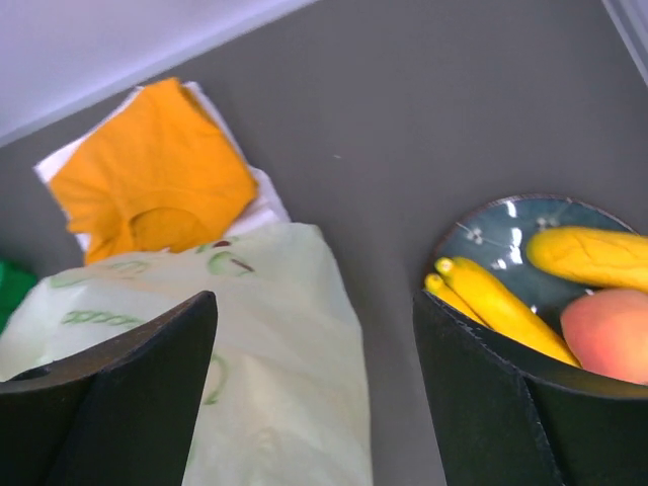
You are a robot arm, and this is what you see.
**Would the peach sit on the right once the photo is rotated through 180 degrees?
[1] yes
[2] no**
[2] no

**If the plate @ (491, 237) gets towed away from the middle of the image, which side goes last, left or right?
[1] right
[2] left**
[2] left

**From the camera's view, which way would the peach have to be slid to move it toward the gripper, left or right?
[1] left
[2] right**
[1] left

